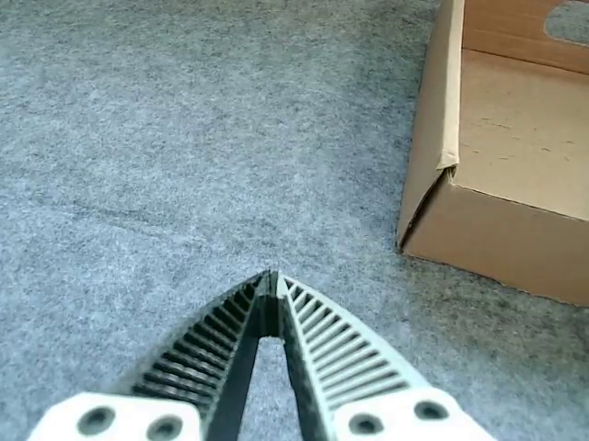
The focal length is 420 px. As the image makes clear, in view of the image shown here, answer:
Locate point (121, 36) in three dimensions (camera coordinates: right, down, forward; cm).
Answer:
(-10.4, -11.3, 26.2)

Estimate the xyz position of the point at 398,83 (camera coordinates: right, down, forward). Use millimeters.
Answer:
(69, -82, 258)

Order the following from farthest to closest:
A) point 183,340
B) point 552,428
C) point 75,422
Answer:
point 552,428
point 183,340
point 75,422

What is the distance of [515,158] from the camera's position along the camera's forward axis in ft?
0.740

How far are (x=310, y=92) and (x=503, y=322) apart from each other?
15.9 cm

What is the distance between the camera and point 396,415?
0.237 feet

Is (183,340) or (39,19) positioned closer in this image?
(183,340)

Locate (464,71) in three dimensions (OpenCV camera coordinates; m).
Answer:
(0.110, -0.090, 0.261)

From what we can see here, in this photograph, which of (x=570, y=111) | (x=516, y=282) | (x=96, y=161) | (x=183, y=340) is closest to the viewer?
(x=183, y=340)

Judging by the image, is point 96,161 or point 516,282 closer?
point 516,282

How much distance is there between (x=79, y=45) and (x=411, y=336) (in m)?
0.249

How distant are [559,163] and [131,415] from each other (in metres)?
0.238

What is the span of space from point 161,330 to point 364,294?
8.6cm

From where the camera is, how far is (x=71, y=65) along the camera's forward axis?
0.804 feet

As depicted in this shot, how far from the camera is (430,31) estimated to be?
11.40 inches

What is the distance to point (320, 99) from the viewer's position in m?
0.245

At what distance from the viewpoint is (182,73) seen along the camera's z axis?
249 mm

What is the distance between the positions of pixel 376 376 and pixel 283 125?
17.0 cm

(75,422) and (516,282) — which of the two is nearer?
(75,422)

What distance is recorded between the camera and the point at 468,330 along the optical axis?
0.583 ft

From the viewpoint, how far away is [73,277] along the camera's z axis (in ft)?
0.581

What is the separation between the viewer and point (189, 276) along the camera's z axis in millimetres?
181

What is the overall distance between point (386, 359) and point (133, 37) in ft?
0.832
